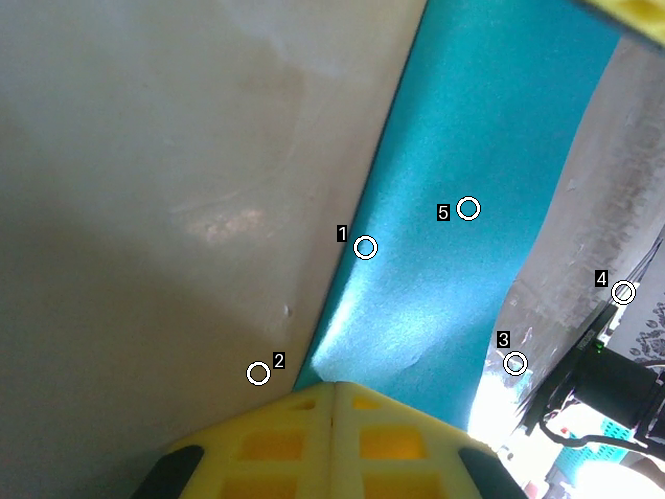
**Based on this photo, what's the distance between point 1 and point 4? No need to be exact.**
57 cm.

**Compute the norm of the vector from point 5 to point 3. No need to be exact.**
17 cm.

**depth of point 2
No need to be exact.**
7 cm.

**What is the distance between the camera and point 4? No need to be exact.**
52 cm.

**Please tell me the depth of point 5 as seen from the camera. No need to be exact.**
10 cm.

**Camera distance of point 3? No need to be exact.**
23 cm.

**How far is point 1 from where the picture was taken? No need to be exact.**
7 cm.

